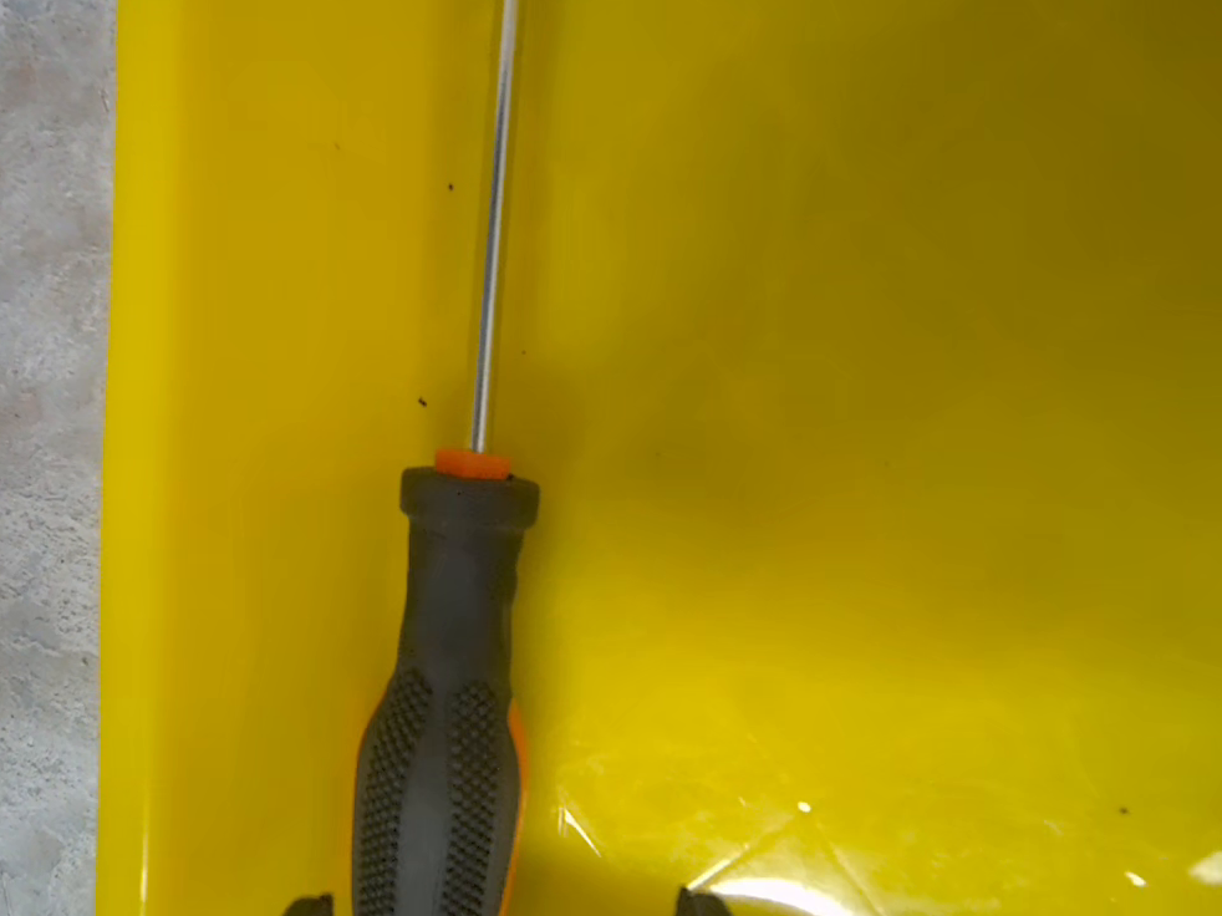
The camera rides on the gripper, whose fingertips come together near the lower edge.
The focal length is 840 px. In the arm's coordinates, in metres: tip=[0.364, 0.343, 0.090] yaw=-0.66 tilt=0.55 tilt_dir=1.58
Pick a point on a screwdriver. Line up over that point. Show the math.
Screwdriver: at (442, 733)
Spot straight below the gripper: (650, 712)
Gap right in the picture ≈ -0.025 m
Gap up in the picture ≈ 0.005 m, ignoring height (the point only appears below the landing spot because of the viewpoint)
Picture right, in the arm's axes = (cos(yaw), sin(yaw)) = (cos(-0.66), sin(-0.66)) = (0.790, -0.613)
Picture up, in the arm's axes = (-sin(yaw), cos(yaw)) = (0.613, 0.790)
Move = gap right × picture right + gap up × picture up = -0.025 × (0.790, -0.613) + 0.005 × (0.613, 0.790) = (-0.017, 0.019) m
Goal = tip + move = (0.364, 0.343) + (-0.017, 0.019) = (0.347, 0.362) m
Distance to move = √((-0.017)² + 0.019²) = 0.025 m
Lined up already (within 0.02 m)? 0.025 ≥ 0.02, so no
